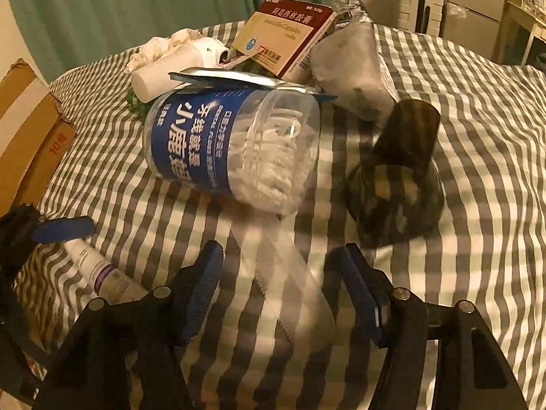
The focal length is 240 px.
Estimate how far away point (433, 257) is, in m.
0.100
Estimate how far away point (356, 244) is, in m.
0.118
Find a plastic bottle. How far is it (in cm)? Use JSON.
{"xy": [248, 145], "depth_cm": 9.5}
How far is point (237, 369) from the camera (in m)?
0.088
